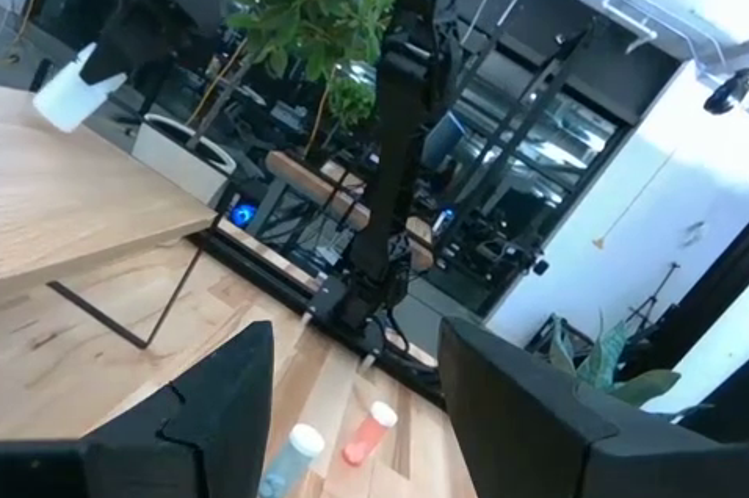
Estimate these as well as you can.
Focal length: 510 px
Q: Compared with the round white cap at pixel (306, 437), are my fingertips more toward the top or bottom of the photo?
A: Top.
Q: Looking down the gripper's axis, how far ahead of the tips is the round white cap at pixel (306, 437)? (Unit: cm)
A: 21.4 cm.
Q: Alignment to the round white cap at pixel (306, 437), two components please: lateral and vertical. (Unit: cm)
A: Left 1.3 cm and down 20.4 cm.
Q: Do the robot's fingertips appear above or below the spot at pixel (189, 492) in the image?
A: Above.
